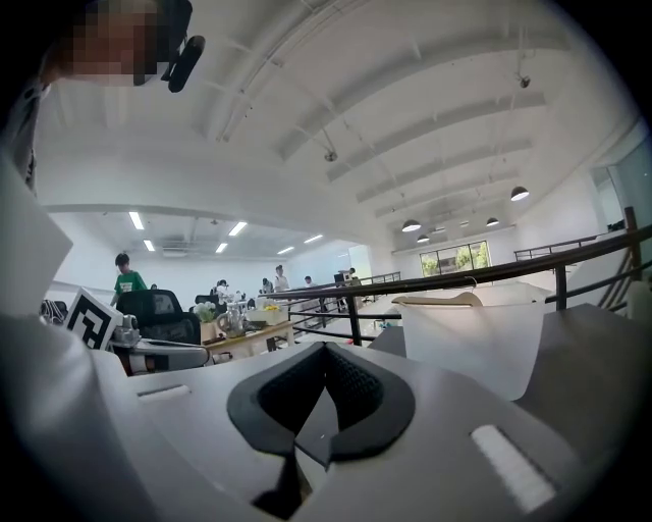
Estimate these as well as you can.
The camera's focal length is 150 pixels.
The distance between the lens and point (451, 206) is 495.6 cm.
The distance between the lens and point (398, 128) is 235.5 cm.
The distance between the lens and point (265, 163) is 243.4 cm.
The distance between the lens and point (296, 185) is 304.7 cm.
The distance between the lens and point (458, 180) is 369.7 cm.
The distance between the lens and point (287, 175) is 286.2 cm.
